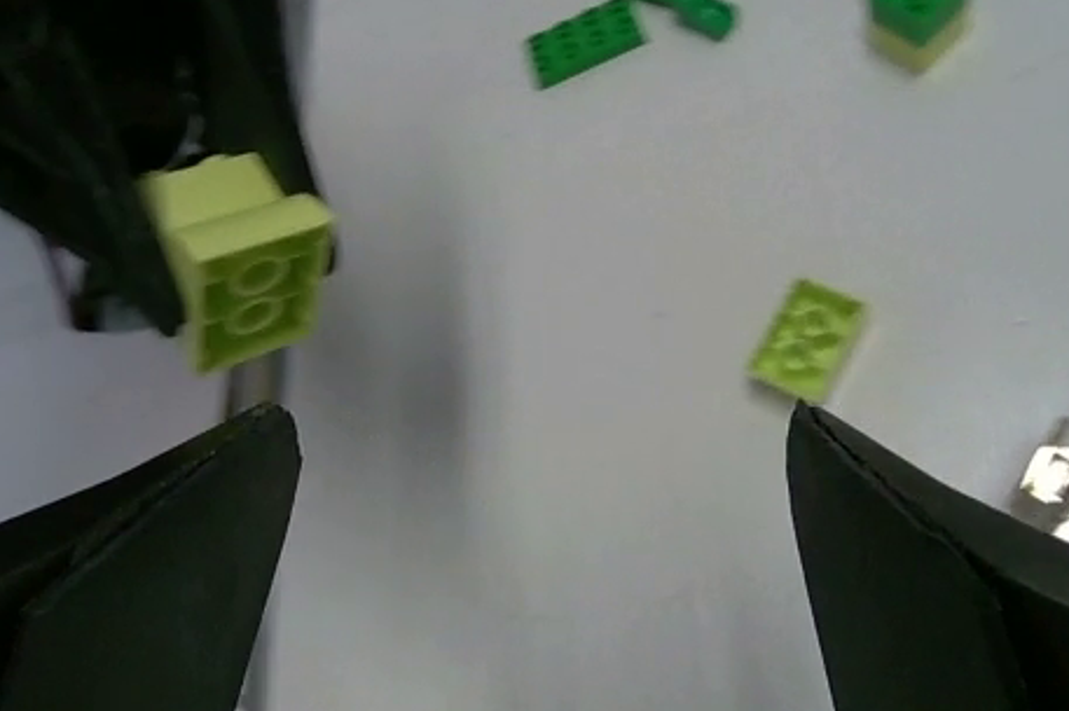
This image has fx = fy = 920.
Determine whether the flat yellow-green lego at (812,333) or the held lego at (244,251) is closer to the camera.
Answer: The held lego is closer to the camera.
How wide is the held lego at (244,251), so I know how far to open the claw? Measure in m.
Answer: About 0.036 metres, judging by the image.
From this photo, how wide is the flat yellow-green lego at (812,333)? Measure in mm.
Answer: 35 millimetres or so.
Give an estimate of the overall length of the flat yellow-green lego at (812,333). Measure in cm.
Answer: Probably 5.0 centimetres.
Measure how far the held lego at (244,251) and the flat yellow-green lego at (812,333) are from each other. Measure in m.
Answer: Close to 0.245 metres.
